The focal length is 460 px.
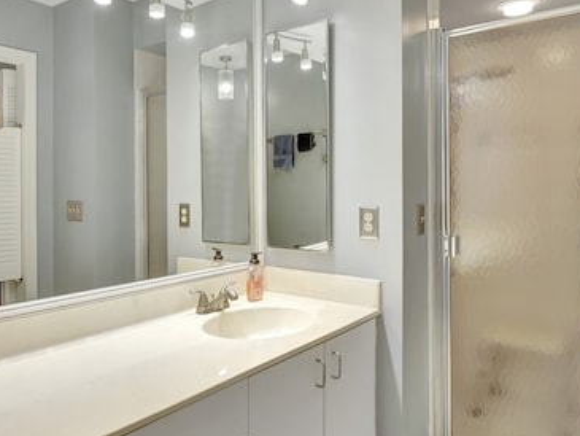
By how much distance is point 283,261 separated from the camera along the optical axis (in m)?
2.04

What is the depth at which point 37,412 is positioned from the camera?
3.04 ft

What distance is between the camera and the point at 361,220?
182 centimetres

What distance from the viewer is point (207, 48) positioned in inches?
75.6

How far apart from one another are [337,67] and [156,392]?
1392 mm

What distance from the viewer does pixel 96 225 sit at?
57.5 inches

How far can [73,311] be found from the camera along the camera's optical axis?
4.50 feet

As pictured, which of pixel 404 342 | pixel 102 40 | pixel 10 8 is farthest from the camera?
pixel 404 342

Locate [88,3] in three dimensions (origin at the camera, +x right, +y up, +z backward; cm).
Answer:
(-66, 69, -142)

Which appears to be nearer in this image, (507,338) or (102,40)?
(102,40)

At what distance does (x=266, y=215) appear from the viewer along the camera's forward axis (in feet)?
6.78

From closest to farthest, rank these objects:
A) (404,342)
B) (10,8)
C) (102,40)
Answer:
(10,8)
(102,40)
(404,342)

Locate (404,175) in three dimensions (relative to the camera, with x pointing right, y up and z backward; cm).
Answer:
(43, 16, -174)

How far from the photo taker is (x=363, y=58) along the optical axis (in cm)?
178

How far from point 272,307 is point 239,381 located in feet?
2.17

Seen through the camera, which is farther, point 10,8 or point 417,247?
point 417,247

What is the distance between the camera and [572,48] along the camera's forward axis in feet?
5.75

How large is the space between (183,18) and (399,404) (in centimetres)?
174

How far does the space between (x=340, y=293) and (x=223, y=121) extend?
0.90 m

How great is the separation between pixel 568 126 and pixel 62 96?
5.95 feet

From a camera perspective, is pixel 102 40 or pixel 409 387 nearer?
pixel 102 40

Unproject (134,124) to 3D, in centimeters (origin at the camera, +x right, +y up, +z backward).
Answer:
(-56, 34, -160)

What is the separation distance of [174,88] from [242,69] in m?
0.40
